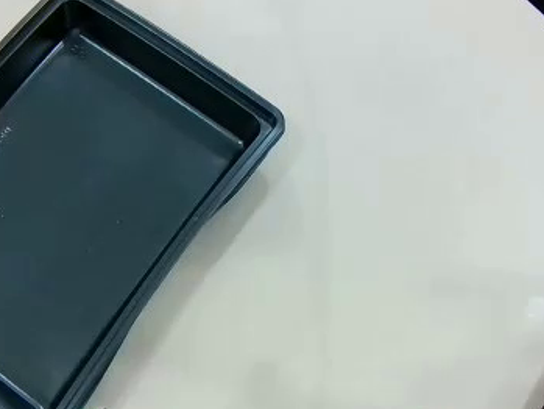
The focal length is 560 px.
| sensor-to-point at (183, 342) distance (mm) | 251 |
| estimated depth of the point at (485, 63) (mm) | 330 |
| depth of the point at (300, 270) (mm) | 271 |
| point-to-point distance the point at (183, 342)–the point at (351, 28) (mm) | 200 |
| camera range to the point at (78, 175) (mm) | 263 |
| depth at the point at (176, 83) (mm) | 275 |
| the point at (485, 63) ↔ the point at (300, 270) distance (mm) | 183 |
